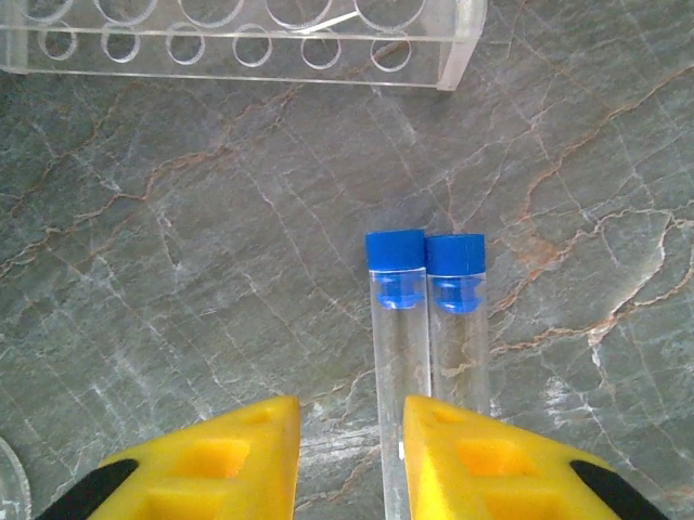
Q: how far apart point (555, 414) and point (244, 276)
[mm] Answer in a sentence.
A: Measured point to point, point (555, 414) and point (244, 276) are 99 millimetres apart.
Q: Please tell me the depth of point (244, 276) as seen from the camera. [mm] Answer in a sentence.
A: From the viewpoint of this photo, point (244, 276) is 126 millimetres away.
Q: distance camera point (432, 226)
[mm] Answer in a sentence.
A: From the lens, point (432, 226) is about 120 millimetres away.
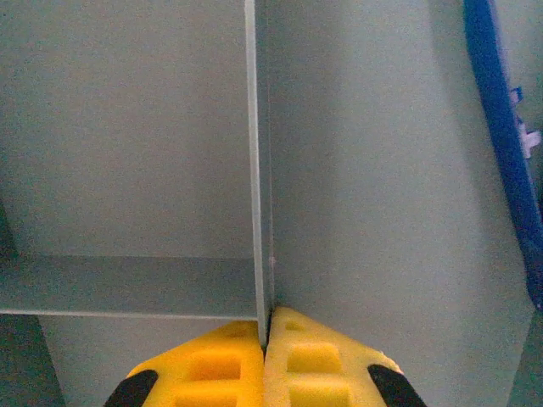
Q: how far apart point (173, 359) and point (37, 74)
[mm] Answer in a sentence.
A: Measured point to point, point (173, 359) and point (37, 74) are 82 millimetres apart.
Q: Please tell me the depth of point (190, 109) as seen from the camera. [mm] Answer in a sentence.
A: From the viewpoint of this photo, point (190, 109) is 89 millimetres away.
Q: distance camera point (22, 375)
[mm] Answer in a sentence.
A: From the lens, point (22, 375) is about 104 millimetres away.
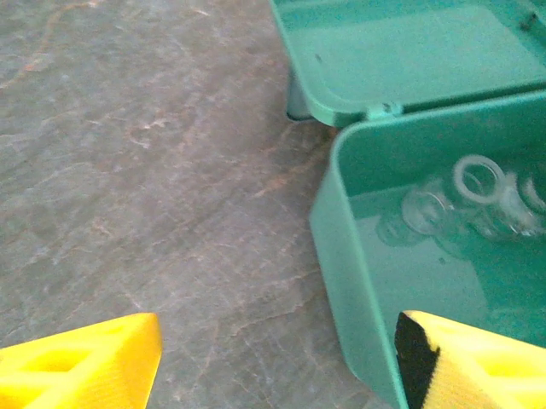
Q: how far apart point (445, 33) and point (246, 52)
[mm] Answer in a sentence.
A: Measured point to point, point (445, 33) and point (246, 52) are 182 millimetres apart.
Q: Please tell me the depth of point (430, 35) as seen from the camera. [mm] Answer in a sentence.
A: From the viewpoint of this photo, point (430, 35) is 272 millimetres away.
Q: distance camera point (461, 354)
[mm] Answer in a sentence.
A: From the lens, point (461, 354) is about 65 millimetres away.
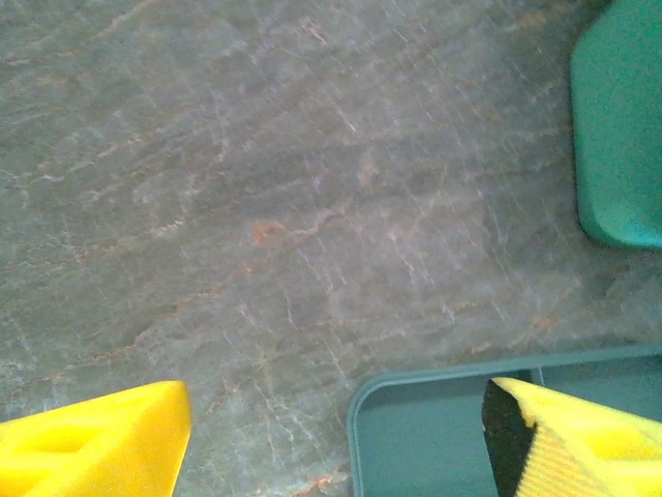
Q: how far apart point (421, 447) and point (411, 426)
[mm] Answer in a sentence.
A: Measured point to point, point (421, 447) and point (411, 426) are 13 millimetres apart.
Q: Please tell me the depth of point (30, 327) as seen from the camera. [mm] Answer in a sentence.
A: From the viewpoint of this photo, point (30, 327) is 235 millimetres away.
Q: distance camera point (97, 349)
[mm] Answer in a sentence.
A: From the lens, point (97, 349) is about 235 millimetres away.
